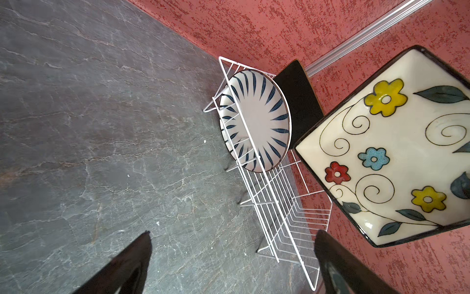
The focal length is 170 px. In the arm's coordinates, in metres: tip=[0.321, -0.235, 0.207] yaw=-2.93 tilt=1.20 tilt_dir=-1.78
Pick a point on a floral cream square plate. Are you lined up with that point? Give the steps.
Floral cream square plate: pixel (385, 152)
Where the gripper would land if lowered vertically: (118, 250)
Offset right in the picture ≈ 0.290 m
Offset up in the picture ≈ 0.133 m
Picture right, in the arm's axes = (cos(yaw), sin(yaw)) = (cos(-2.93), sin(-2.93)) = (-0.978, -0.210)
Picture up, in the arm's axes = (-sin(yaw), cos(yaw)) = (0.210, -0.978)
Move = offset right · picture right + offset up · picture up = 0.290 · (-0.978, -0.210) + 0.133 · (0.210, -0.978) = (-0.256, -0.191) m
Goal = tip + move = (0.321, -0.235) + (-0.256, -0.191) = (0.065, -0.426) m
Length of the move = √((-0.256)² + (-0.191)²) = 0.319 m
Lined up (within 0.02 m)? 0.319 ≥ 0.02, so no
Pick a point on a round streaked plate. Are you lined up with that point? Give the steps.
Round streaked plate: pixel (260, 97)
Where the gripper would land if lowered vertically: (118, 250)
Offset right in the picture ≈ 0.125 m
Offset up in the picture ≈ 0.236 m
Picture right, in the arm's axes = (cos(yaw), sin(yaw)) = (cos(-2.93), sin(-2.93)) = (-0.978, -0.210)
Picture up, in the arm's axes = (-sin(yaw), cos(yaw)) = (0.210, -0.978)
Move = offset right · picture right + offset up · picture up = 0.125 · (-0.978, -0.210) + 0.236 · (0.210, -0.978) = (-0.073, -0.257) m
Goal = tip + move = (0.321, -0.235) + (-0.073, -0.257) = (0.248, -0.492) m
Length of the move = √((-0.073)² + (-0.257)²) = 0.267 m
Lined up (within 0.02 m)? 0.267 ≥ 0.02, so no
